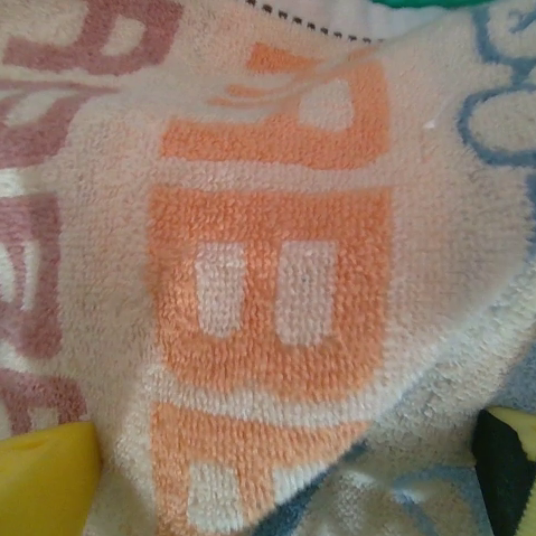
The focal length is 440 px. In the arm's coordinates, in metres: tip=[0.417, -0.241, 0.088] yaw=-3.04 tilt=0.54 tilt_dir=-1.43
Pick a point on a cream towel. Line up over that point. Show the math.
Cream towel: at (263, 257)
Going straight down, the gripper lands at: (284, 432)
Offset right in the picture ≈ -0.002 m
Offset up in the picture ≈ 0.035 m
Picture right, in the arm's axes = (cos(yaw), sin(yaw)) = (cos(-3.04), sin(-3.04)) = (-0.995, -0.101)
Picture up, in the arm's axes = (-sin(yaw), cos(yaw)) = (0.101, -0.995)
Move = offset right · picture right + offset up · picture up = -0.002 · (-0.995, -0.101) + 0.035 · (0.101, -0.995) = (0.006, -0.035) m
Goal = tip + move = (0.417, -0.241) + (0.006, -0.035) = (0.423, -0.276) m
Length of the move = √(0.006² + (-0.035)²) = 0.036 m
Lined up to begin with (within 0.02 m)? 0.036 ≥ 0.02, so no
